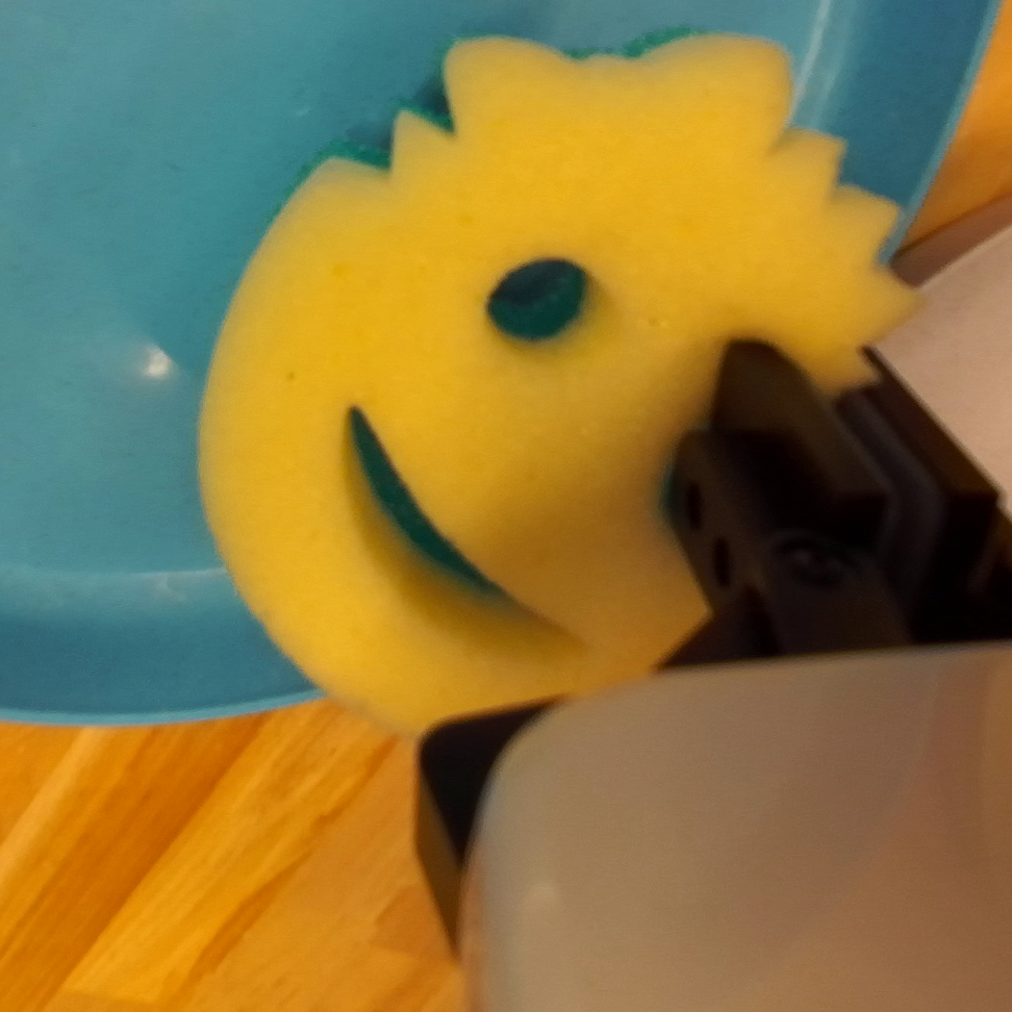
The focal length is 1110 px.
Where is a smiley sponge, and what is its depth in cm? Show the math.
Pixel: (382, 416)
Edges: (314, 680), (745, 37)
Span in the image = √((745 − 314)² + (680 − 37)²) = 774 px
True span ≈ 10.3 cm
Distance = focal length × true span / span in the image = 1110 × 10.3 / 774 = 14.8 cm
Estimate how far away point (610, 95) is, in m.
0.133
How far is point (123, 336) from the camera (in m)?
0.186
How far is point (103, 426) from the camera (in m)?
0.192
